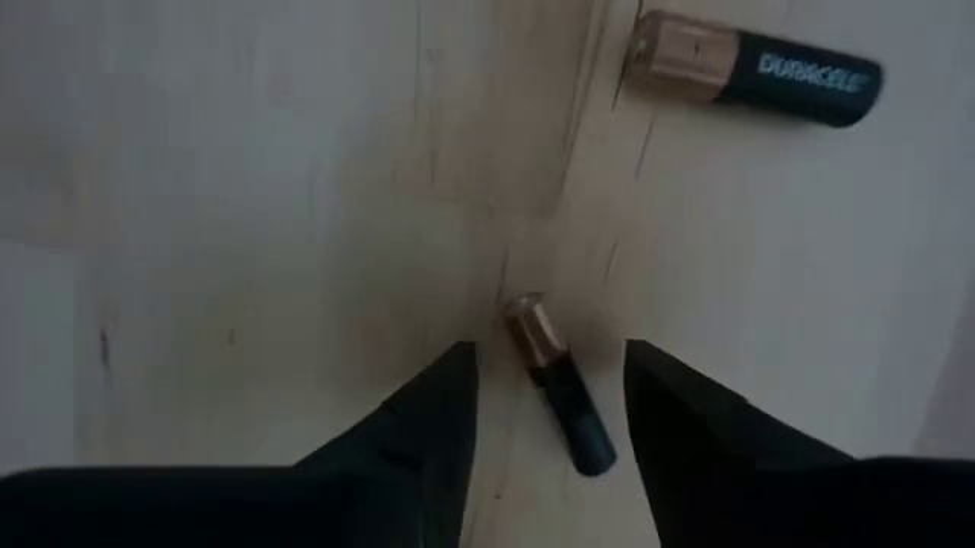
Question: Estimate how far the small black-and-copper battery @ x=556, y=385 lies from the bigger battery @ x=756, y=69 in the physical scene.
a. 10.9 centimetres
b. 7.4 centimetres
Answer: b

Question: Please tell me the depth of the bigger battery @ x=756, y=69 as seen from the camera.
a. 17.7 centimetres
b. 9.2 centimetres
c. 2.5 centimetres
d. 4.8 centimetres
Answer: b

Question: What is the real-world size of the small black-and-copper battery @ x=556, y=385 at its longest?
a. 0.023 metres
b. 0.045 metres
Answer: b

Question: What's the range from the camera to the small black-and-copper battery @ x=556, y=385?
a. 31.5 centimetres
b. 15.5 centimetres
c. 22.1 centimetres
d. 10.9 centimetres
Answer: d

